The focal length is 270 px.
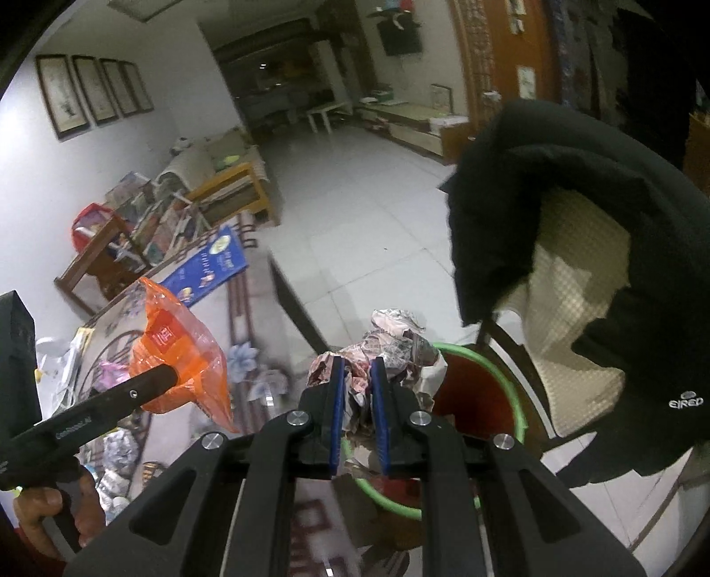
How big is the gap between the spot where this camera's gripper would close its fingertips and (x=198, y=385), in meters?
0.099

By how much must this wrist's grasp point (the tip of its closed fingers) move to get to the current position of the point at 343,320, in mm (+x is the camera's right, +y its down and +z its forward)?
(-59, 67, 1196)

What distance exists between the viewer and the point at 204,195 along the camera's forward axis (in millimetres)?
1770

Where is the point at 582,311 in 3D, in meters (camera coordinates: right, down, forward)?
(0.340, 0.018, 0.302)

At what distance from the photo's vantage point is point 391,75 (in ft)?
8.332

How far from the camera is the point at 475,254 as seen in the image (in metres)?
0.425

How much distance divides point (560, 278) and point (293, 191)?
8.293 feet

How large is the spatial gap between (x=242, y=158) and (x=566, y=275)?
3.242 metres

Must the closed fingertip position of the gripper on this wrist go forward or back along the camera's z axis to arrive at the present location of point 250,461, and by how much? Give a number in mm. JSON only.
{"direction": "back", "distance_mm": 65}

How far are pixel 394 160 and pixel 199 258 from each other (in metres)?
2.340

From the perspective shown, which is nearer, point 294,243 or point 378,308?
point 378,308

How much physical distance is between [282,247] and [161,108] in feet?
8.636

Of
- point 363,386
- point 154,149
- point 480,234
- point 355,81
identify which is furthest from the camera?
point 355,81

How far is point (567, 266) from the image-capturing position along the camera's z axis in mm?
318

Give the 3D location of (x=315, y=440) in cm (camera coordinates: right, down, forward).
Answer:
(-1.2, 4.2, 7.3)

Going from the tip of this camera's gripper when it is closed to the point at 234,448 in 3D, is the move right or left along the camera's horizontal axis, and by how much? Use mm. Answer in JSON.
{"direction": "left", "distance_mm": 38}

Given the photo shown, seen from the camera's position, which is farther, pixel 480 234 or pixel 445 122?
pixel 445 122

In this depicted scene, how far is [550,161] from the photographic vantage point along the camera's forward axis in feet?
0.633

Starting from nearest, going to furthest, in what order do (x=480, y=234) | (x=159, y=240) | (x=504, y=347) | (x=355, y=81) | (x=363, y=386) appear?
(x=363, y=386), (x=480, y=234), (x=504, y=347), (x=159, y=240), (x=355, y=81)

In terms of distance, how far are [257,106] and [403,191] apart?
4.320 metres

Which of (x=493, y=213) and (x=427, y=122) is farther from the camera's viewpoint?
(x=427, y=122)

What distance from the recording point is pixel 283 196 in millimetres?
2456

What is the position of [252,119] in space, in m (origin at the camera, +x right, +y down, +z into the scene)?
(-2.039, -3.570, 4.266)

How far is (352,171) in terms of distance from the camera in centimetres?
244.0

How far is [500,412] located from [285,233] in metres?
1.934

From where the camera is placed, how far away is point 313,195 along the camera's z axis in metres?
2.308

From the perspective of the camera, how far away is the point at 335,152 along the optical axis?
2.955 meters
